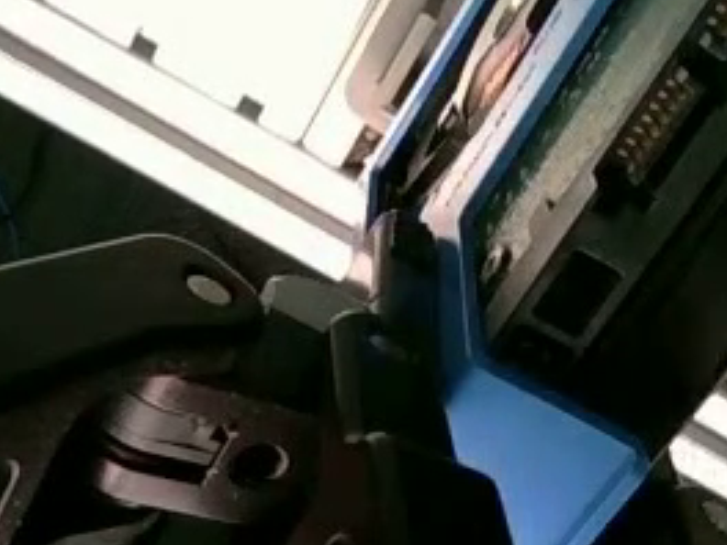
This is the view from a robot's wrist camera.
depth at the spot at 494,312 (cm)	12.8
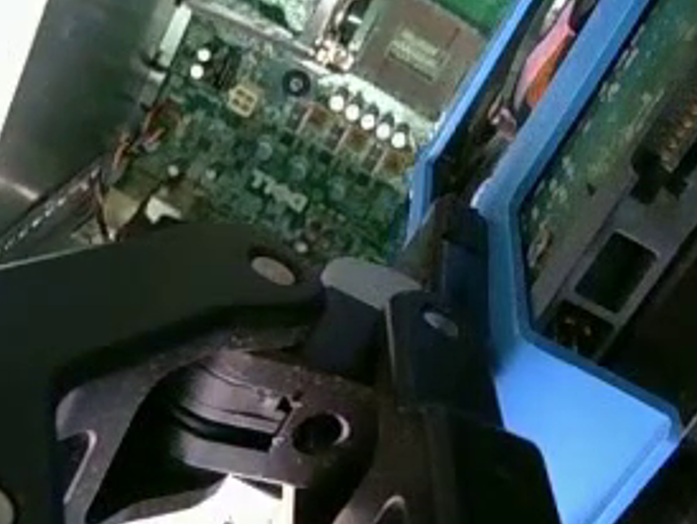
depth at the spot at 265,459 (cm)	10.9
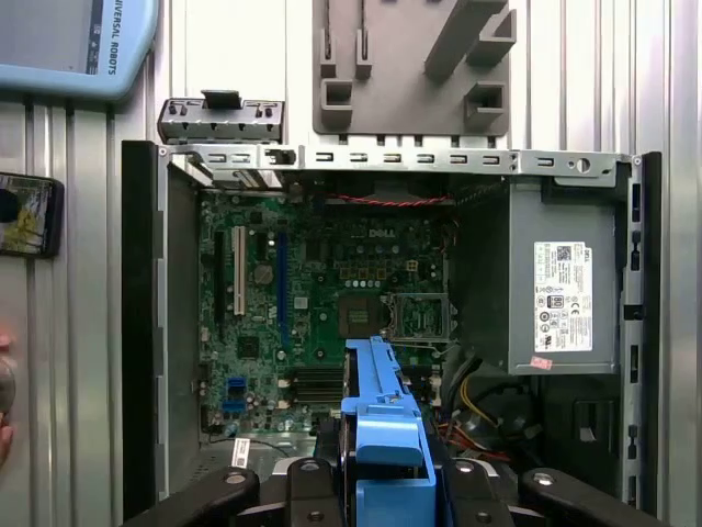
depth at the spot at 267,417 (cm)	43.2
